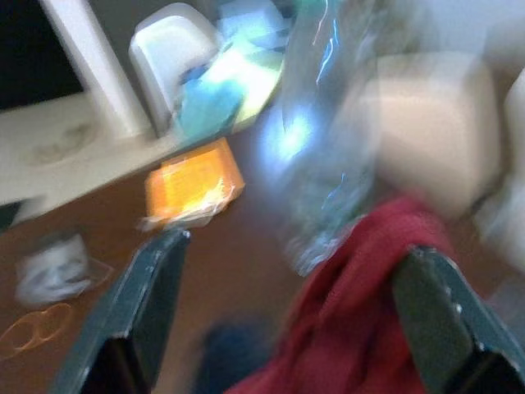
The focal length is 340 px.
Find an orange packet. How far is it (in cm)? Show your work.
Position in the image: (192, 176)
Edge pixels: (146, 208), (238, 170)
Apparent size = sqrt((238 - 146)^2 + (208 - 170)^2) = 100 px
True size ≈ 15.8 cm
Distance = focal length * true size / apparent size = 340 * 15.8 / 100 = 53.7 cm
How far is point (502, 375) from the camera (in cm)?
6.6
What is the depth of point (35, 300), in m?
0.443
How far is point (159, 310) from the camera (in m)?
0.081
